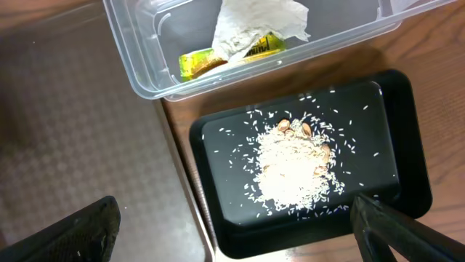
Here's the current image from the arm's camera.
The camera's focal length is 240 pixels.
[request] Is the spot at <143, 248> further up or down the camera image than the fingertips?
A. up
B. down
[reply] B
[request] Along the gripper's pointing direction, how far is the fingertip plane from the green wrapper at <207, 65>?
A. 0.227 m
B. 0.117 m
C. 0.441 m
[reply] A
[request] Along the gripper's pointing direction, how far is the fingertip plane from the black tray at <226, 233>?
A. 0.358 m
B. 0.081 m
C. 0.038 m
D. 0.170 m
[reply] D
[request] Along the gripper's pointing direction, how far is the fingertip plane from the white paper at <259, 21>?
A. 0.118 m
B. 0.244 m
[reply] B
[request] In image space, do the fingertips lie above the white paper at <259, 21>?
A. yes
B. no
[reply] B
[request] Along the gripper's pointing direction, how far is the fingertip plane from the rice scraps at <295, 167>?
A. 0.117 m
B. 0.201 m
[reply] B
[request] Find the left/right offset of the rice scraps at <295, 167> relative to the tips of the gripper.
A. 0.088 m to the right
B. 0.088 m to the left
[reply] A
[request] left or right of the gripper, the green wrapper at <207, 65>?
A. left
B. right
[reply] A
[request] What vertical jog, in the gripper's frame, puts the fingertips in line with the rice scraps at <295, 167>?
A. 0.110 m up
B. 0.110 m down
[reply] B
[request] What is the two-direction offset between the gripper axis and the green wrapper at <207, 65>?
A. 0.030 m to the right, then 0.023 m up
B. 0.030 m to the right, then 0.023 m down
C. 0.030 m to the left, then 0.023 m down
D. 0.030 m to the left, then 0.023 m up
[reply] D
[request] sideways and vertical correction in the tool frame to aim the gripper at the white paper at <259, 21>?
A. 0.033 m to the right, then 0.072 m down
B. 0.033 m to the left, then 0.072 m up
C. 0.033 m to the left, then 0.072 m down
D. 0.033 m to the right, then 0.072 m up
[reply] D
